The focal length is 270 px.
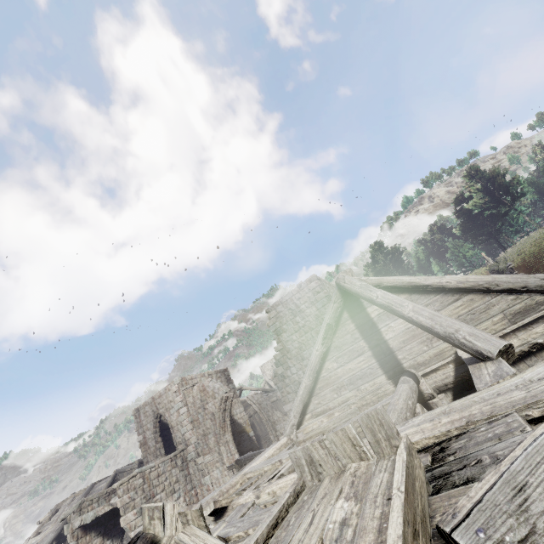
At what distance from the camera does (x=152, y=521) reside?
2566 mm

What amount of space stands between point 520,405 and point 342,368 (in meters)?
6.51

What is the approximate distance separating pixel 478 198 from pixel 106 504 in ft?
168

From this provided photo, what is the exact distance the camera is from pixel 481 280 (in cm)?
677

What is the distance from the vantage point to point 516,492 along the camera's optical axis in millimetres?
1177

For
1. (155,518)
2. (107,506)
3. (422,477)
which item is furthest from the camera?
(107,506)

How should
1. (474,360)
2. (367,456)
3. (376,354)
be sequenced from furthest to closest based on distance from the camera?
(376,354)
(474,360)
(367,456)

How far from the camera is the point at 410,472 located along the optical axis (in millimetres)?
1502

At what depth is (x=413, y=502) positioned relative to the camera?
4.22ft

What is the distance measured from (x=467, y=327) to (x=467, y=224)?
46651 millimetres

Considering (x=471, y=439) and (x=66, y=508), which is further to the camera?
(x=66, y=508)

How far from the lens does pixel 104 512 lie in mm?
16344

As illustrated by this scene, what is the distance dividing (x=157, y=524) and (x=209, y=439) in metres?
19.0

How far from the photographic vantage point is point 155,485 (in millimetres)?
16391

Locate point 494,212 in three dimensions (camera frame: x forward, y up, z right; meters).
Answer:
(39.62, 8.61, 32.38)

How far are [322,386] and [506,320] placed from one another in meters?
5.17

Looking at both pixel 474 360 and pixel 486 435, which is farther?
pixel 474 360

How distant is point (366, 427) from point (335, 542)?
79 cm

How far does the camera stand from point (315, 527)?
1.47m

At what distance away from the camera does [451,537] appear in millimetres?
1149

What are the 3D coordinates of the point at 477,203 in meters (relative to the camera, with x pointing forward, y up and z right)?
(38.66, 9.72, 29.17)

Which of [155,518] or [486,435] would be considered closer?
[486,435]

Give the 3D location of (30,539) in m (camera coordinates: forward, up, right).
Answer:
(22.89, -22.50, -20.35)
